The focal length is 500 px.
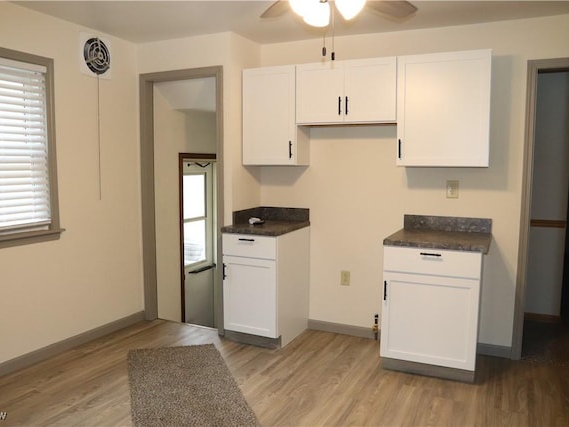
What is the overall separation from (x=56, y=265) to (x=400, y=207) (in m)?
2.53

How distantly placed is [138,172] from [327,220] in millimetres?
1634

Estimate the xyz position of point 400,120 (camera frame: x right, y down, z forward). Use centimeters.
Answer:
(79, -63, 340)

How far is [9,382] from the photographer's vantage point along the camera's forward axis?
3.03 m

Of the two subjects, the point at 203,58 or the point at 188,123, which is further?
the point at 188,123

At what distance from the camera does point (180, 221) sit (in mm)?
4729

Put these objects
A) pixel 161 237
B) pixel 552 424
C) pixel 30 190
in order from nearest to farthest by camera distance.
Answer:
pixel 552 424 < pixel 30 190 < pixel 161 237

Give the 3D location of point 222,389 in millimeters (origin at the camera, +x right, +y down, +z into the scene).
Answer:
(-376, 1066, 3005)

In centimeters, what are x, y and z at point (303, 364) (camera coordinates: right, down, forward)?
(13, 104, 343)

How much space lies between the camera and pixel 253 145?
3.86m

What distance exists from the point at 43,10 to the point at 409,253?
9.28ft

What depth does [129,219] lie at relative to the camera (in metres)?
4.10

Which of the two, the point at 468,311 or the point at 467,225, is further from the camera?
the point at 467,225

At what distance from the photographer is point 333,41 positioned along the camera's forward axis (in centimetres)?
379

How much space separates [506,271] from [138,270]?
2895 mm

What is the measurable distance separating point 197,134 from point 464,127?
8.60 ft

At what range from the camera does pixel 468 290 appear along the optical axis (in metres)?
3.02

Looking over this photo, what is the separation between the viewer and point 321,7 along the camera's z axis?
7.22ft

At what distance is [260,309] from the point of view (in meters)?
3.66

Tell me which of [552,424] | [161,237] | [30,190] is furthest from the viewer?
[161,237]

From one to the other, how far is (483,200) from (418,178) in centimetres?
47

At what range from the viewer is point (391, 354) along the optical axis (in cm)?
325

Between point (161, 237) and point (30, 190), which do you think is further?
point (161, 237)
